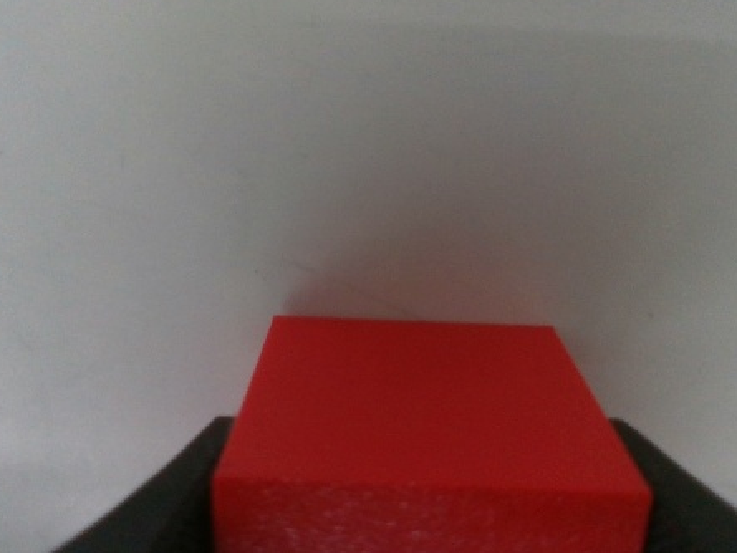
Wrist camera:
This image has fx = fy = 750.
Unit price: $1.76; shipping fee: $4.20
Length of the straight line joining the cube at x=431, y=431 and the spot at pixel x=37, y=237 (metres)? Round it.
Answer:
0.08 m
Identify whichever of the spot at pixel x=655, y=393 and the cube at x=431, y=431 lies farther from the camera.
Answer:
the spot at pixel x=655, y=393
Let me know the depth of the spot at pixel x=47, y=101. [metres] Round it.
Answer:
0.12 m
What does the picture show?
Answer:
A close view of a plain red block in front of a pale, lightly marked surface, with dark blurry shapes at the lower edges.
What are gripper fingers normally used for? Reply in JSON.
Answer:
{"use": "grasping and holding objects"}
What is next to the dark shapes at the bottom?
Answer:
A red block
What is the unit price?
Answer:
The unit price is $1.76.
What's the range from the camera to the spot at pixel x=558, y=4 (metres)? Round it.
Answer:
0.11 m
